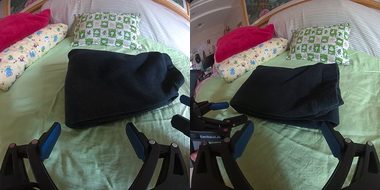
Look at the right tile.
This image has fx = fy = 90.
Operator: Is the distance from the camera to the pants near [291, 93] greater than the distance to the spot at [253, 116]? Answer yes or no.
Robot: No.
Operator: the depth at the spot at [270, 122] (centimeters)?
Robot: ~17.9 centimeters.
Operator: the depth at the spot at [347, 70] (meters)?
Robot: ~0.281 meters.
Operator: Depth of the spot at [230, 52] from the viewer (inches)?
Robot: ~15.8 inches.
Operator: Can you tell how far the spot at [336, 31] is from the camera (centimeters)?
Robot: ~28.6 centimeters.
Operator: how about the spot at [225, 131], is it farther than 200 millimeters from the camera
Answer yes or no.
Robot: No.
